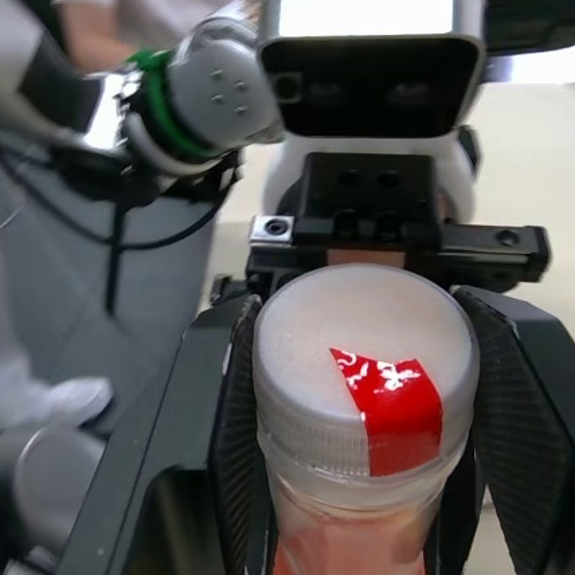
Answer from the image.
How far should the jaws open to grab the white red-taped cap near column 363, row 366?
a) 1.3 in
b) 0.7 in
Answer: a
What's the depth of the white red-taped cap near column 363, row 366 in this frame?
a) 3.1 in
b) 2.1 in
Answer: a
